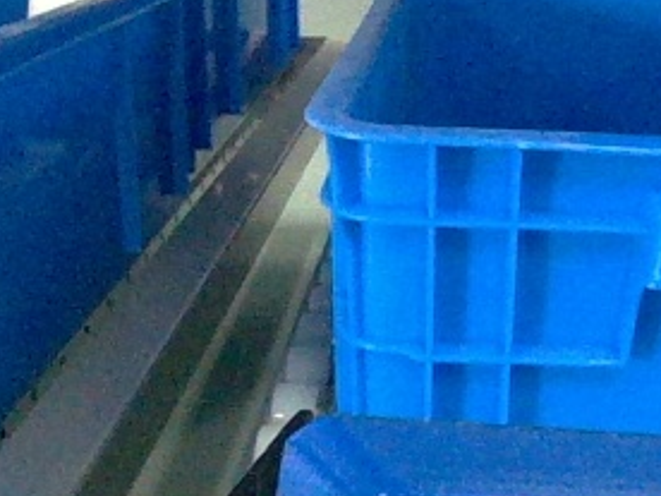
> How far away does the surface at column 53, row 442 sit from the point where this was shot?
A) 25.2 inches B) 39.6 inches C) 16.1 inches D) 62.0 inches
C
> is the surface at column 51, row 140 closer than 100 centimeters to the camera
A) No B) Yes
B
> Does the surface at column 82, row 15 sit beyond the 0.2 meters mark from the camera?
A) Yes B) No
A
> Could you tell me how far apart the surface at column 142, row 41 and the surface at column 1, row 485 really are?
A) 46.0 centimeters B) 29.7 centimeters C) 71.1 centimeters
B
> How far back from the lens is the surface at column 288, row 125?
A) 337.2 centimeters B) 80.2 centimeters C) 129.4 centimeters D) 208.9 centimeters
B
